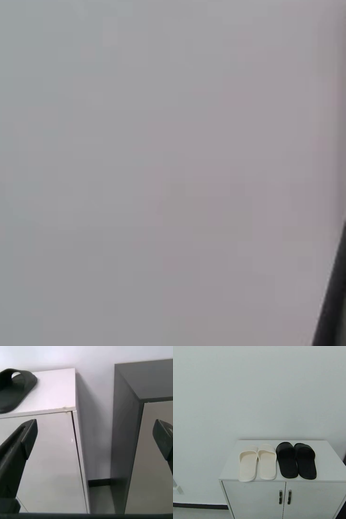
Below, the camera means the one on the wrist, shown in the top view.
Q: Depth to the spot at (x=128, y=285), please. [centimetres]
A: About 87.4 cm.
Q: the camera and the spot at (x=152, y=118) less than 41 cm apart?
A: No.
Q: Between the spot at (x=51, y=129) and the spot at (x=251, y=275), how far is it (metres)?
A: About 0.313 m.
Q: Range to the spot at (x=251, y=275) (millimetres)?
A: About 840 mm.
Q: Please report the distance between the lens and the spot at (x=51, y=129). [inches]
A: About 30.3 in.
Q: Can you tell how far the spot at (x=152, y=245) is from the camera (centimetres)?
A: About 83.5 cm.
